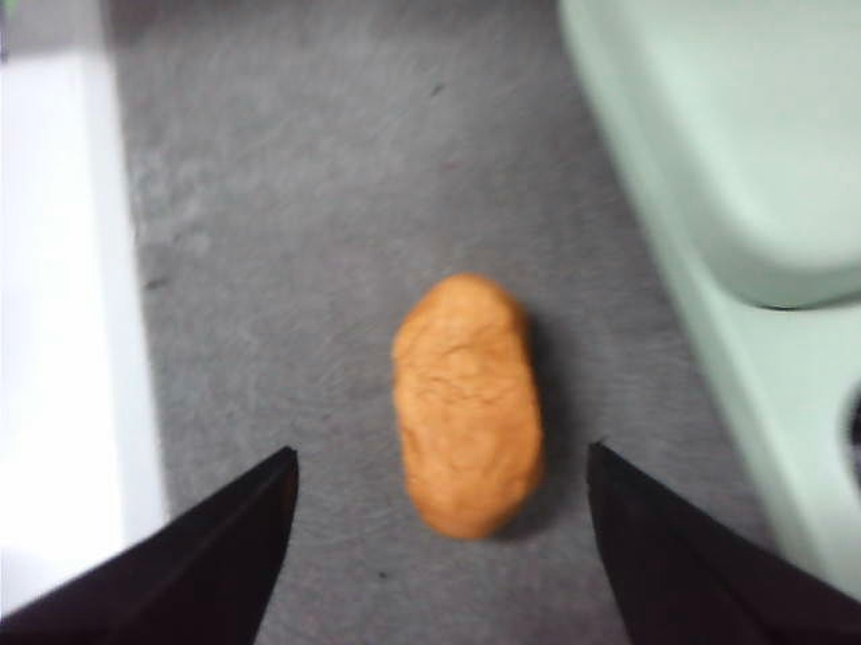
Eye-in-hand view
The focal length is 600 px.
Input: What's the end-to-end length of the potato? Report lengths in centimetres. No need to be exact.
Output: 9 cm
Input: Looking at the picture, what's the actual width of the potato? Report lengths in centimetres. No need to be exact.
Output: 5 cm
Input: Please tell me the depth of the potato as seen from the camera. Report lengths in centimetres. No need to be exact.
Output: 20 cm
